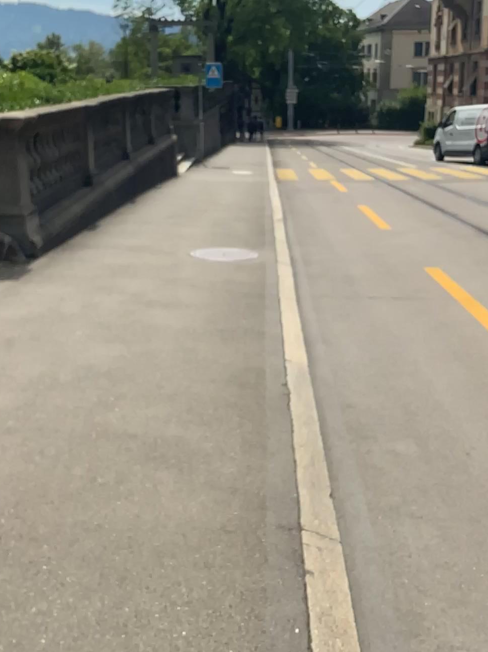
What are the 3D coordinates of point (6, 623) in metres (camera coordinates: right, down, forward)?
(-0.66, 0.83, 2.26)

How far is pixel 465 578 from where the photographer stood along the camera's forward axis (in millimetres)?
2733

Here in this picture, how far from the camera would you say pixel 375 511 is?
317cm

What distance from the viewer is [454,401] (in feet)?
13.8

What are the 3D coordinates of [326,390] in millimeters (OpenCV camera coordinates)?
(436, 339, 4311)

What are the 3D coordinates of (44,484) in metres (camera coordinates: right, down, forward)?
(-0.76, 0.60, 3.08)

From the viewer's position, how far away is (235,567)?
2.60m

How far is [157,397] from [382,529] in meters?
1.41

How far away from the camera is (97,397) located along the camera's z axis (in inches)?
156

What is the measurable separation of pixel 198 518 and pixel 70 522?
448 mm

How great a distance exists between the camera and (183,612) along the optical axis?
2.36 meters

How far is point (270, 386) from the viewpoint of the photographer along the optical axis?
4285mm

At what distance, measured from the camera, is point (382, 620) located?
8.19 feet

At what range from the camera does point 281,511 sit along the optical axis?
9.84ft
